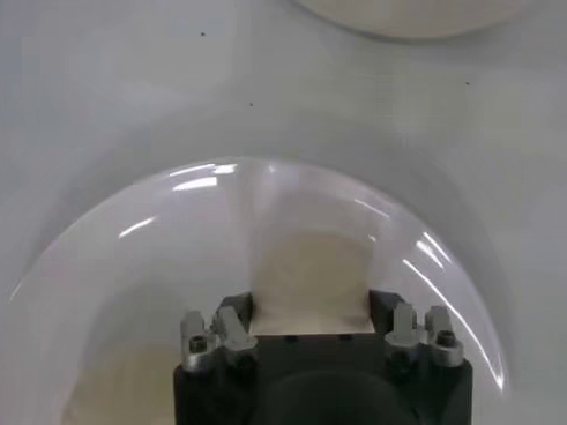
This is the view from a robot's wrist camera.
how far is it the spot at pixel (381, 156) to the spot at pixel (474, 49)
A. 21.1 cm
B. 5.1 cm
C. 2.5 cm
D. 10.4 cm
D.
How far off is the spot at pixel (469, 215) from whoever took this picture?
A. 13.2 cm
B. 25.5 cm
B.
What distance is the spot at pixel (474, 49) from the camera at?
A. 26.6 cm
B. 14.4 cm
A.
